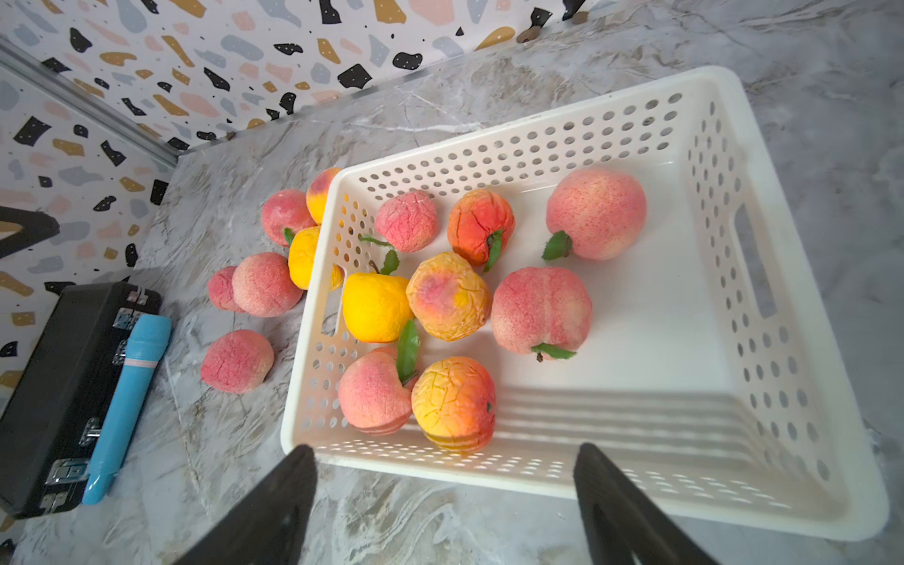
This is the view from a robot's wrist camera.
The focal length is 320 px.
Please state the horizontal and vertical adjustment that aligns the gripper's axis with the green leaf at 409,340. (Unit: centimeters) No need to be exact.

3 to the left, 8 down

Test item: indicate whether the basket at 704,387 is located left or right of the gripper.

right

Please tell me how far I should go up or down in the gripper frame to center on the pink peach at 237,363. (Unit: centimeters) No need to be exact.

14 down

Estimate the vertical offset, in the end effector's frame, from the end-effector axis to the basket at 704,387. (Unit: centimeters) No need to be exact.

8 down

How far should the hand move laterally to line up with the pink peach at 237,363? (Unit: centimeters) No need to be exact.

23 to the left

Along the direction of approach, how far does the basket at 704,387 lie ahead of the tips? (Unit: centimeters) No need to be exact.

11

